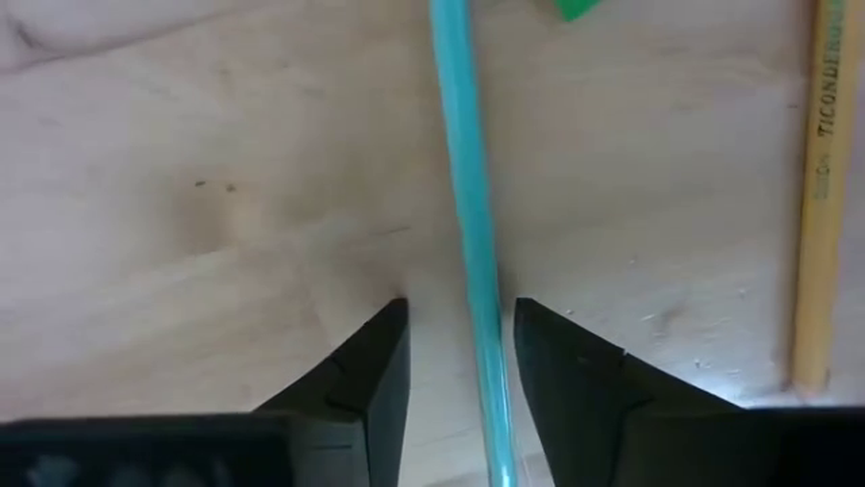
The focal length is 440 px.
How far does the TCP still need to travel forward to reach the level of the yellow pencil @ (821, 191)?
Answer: Approximately 0.3 inches
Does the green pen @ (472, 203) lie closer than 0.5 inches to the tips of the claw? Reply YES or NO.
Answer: NO
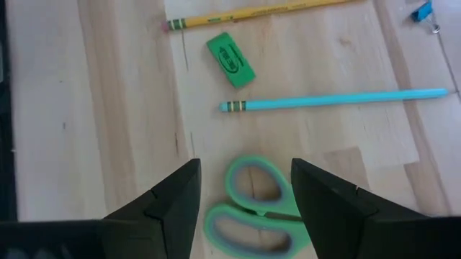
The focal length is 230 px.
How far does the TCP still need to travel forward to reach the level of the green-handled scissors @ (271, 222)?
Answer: Approximately 1.7 inches
